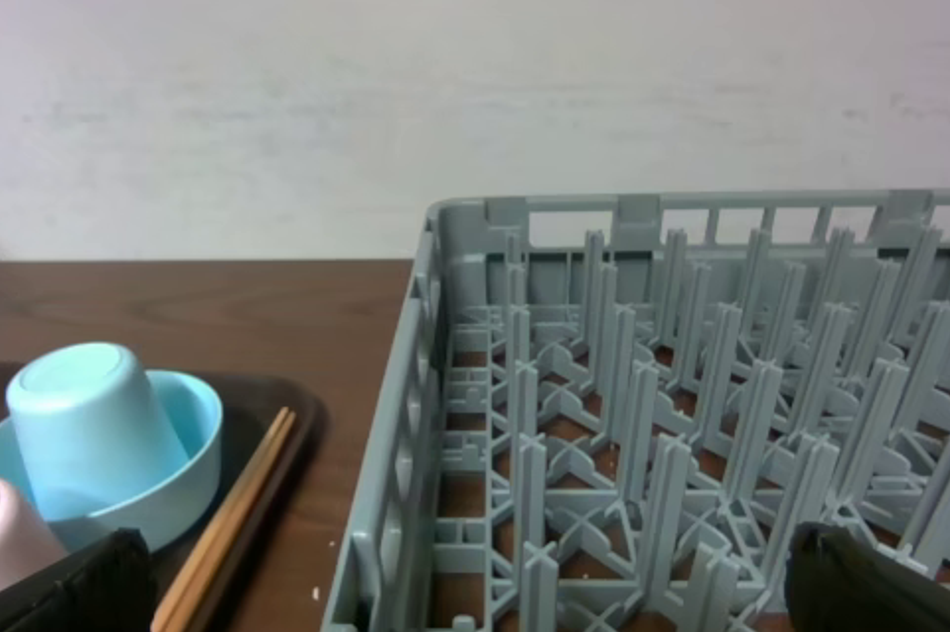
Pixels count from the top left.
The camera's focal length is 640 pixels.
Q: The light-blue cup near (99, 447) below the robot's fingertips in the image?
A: No.
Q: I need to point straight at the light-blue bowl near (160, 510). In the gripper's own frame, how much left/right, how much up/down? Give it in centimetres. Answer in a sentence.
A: The sideways and vertical offset from the gripper's axis to the light-blue bowl near (160, 510) is 14.1 cm left and 12.4 cm down.
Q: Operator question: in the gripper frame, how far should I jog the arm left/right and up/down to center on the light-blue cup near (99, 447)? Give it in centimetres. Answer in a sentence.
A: The in-plane displacement from the gripper axis to the light-blue cup near (99, 447) amounts to 16.8 cm left and 9.5 cm down.
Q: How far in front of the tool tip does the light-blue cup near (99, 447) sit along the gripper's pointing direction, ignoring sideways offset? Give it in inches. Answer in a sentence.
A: Counting only the direction the gripper points, the light-blue cup near (99, 447) is ahead of the jaw tips by 7.1 in.
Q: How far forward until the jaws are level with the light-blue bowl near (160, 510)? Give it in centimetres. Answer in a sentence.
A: The approach depth from the fingertips to the light-blue bowl near (160, 510) is about 17.0 cm.
